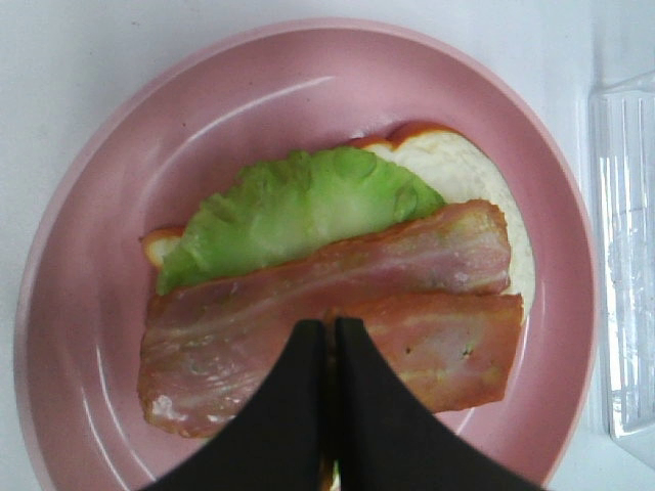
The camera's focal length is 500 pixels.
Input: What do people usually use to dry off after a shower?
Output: A towel
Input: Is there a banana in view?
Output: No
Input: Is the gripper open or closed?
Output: It looks closed
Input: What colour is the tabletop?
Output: White or pale grey
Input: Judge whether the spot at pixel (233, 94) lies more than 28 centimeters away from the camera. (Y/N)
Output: N.
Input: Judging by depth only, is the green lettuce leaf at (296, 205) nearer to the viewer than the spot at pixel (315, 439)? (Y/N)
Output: N.
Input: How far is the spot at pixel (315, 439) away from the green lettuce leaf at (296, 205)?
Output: Approximately 9.8 centimeters.
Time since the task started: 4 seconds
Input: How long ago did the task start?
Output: 4 seconds
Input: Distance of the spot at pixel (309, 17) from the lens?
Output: Approximately 19.1 centimeters.
